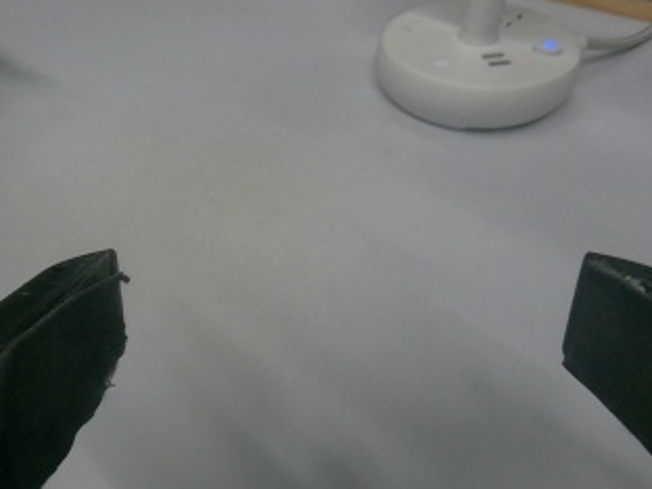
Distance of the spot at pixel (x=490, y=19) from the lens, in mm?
~262 mm
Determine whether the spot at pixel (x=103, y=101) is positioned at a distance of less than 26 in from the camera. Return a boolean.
true
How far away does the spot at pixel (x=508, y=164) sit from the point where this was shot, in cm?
~24.8 cm
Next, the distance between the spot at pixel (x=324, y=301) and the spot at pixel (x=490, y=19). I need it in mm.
~192 mm
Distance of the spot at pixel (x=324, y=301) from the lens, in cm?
~19.0 cm
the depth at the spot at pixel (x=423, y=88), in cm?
~25.7 cm
